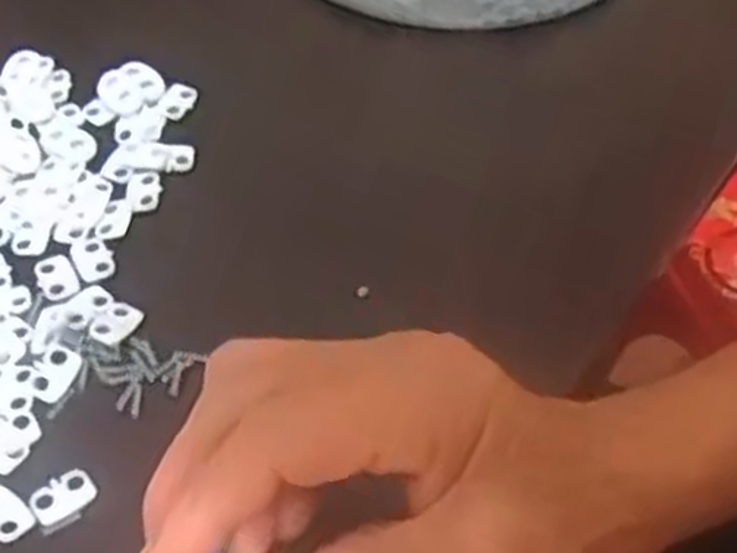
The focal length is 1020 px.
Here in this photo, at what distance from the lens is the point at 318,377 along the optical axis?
23.6 centimetres

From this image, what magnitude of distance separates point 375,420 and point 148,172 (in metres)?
0.20

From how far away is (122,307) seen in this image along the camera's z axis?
0.35 m

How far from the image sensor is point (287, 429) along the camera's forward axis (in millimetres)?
228

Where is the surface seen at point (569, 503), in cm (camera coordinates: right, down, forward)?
(4.6, 5.2, 23.3)

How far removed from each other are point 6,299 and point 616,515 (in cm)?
22.3

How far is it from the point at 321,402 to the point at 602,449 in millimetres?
70

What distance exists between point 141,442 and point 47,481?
0.097 feet

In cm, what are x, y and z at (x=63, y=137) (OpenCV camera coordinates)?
(-11.7, -5.4, 40.1)

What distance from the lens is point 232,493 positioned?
0.23m

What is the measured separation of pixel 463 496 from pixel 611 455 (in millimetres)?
41

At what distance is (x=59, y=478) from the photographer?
0.32 m

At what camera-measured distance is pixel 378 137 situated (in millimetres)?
439

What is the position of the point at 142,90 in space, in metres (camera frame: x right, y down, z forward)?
(-0.091, -0.075, 0.419)

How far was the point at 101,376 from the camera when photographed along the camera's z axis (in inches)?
13.34

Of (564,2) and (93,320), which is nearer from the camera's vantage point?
(93,320)

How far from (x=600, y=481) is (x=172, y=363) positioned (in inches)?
6.28

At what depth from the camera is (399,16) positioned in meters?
0.46

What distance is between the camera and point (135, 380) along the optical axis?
13.32 inches
